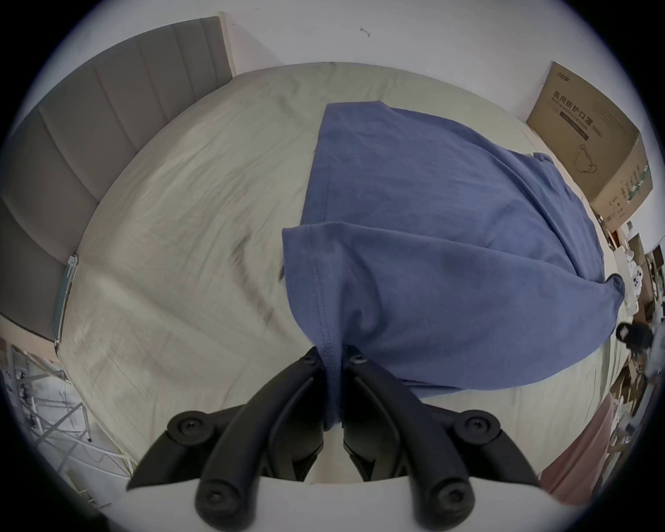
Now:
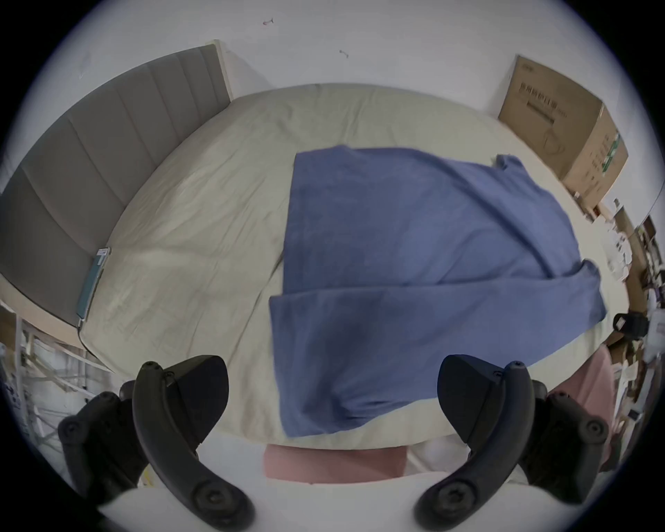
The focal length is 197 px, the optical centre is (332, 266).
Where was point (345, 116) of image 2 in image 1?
[366, 95]
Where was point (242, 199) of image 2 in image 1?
[209, 210]
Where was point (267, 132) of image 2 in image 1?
[263, 109]
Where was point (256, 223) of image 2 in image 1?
[222, 257]
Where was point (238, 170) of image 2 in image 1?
[215, 161]
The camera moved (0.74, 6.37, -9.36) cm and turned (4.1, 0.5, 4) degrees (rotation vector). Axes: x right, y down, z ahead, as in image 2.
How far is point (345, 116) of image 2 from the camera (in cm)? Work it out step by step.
Match in image 1: (366, 95)
Lens distortion: too large to triangulate
Estimated depth ≈ 40.8 cm
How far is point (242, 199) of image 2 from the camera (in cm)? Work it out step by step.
Match in image 1: (209, 210)
Lens distortion: too large to triangulate
Estimated depth ≈ 26.0 cm
